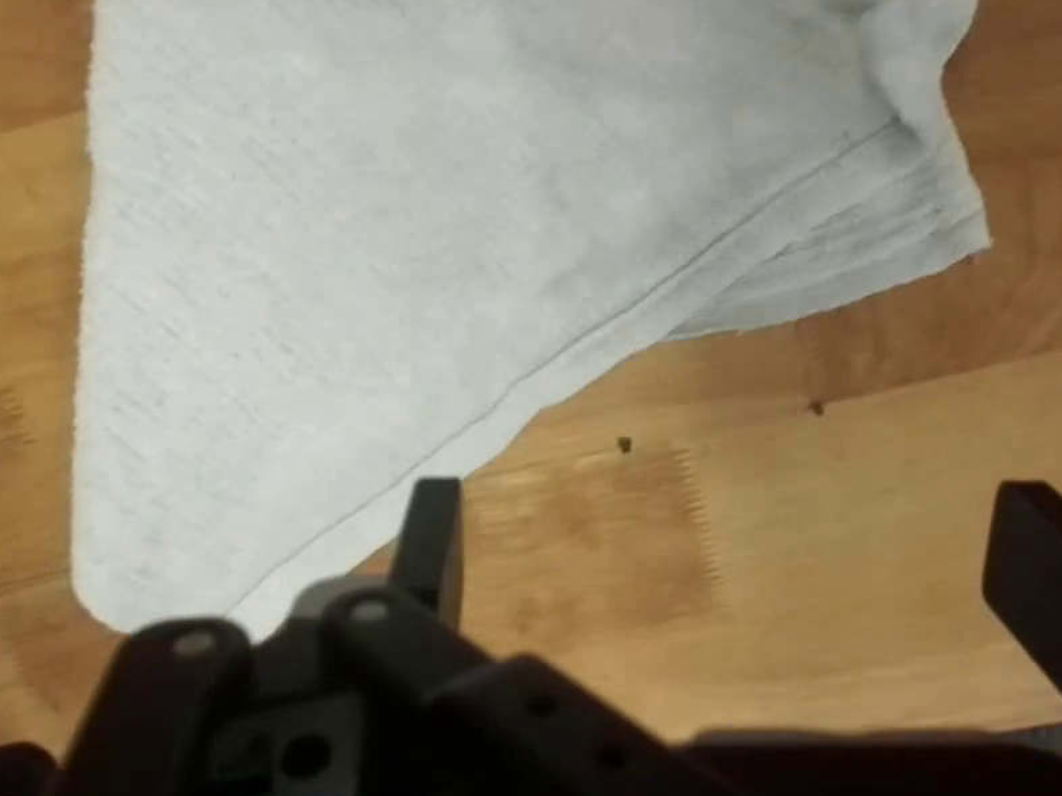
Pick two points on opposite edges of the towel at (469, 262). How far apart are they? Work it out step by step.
True size: about 27.1 cm
Edge pixels: (84, 262), (953, 262)
Size in pixels = 953 - 84 = 869 px
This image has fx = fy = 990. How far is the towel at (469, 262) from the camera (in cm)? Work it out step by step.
Depth = focal length * true size / size in pixels = 990 * 27.1 / 869 = 30.9 cm
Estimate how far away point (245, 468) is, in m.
0.341
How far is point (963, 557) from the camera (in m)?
0.352
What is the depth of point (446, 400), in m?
0.330
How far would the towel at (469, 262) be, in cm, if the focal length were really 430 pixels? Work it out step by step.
Depth = focal length * true size / size in pixels = 430 * 27.1 / 869 = 13.4 cm
